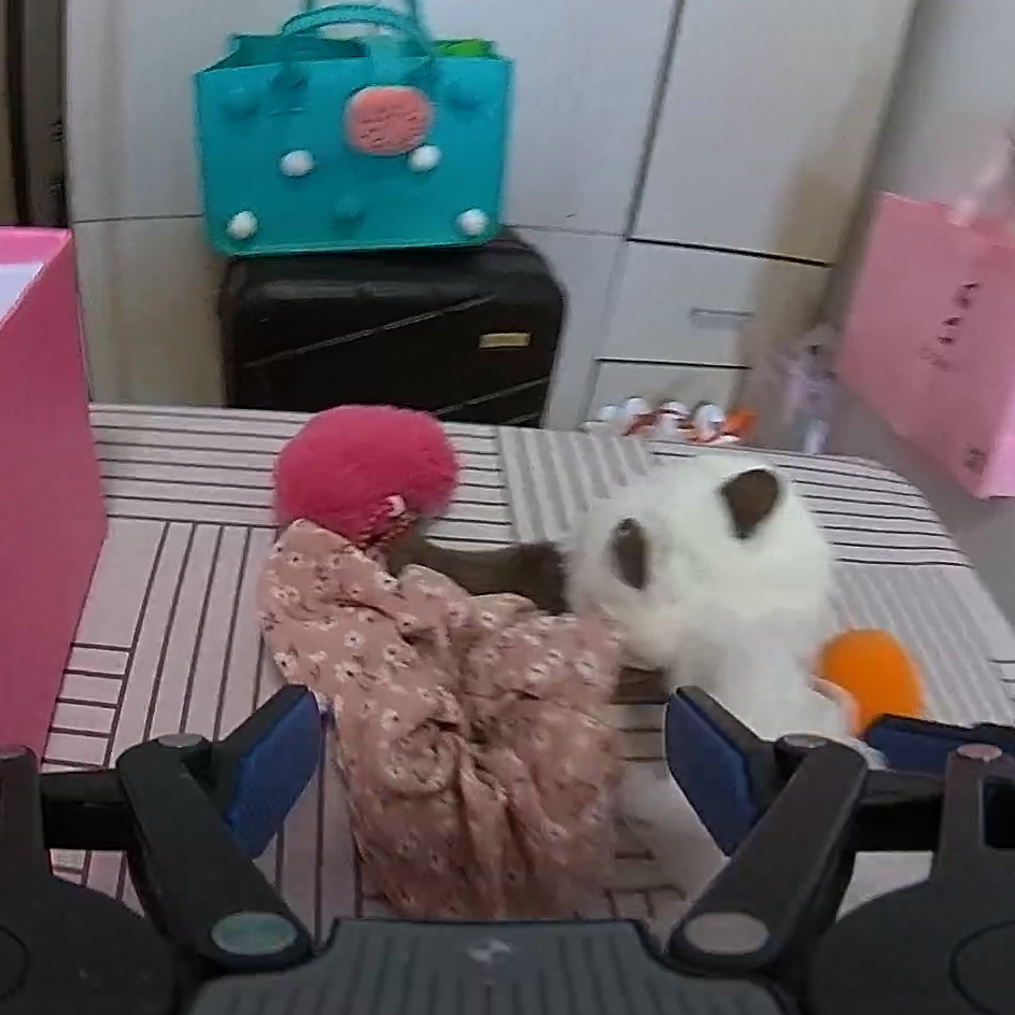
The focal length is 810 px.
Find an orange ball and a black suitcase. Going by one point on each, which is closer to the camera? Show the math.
Orange ball: pixel (874, 675), depth ≈ 22.3 cm
Black suitcase: pixel (395, 336), depth ≈ 78.0 cm
Compare the depths: 22.3 < 78.0
Answer: orange ball
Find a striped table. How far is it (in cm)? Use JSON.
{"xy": [180, 605], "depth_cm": 24.7}
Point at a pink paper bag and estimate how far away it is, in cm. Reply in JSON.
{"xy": [955, 336], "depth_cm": 76.0}
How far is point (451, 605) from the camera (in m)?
0.217
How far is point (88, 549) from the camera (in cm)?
24.3
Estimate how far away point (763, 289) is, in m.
1.097
